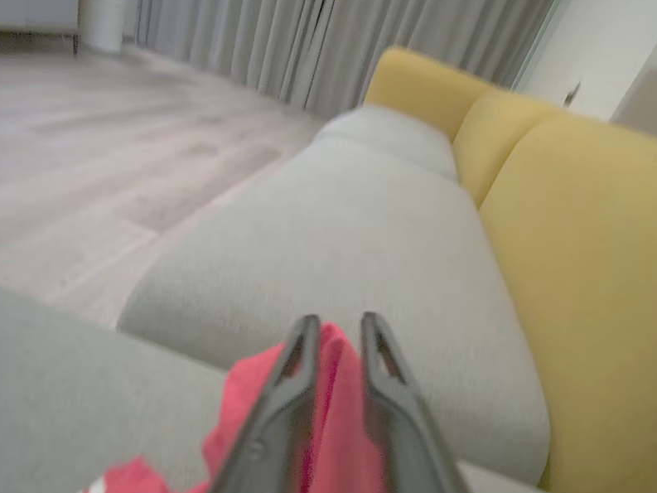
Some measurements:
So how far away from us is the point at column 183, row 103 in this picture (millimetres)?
2433
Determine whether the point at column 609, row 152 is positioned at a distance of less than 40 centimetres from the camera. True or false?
False
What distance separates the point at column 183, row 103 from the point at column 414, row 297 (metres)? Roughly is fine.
2.26
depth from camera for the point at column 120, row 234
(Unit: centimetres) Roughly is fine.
111
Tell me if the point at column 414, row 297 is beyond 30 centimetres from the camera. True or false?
True
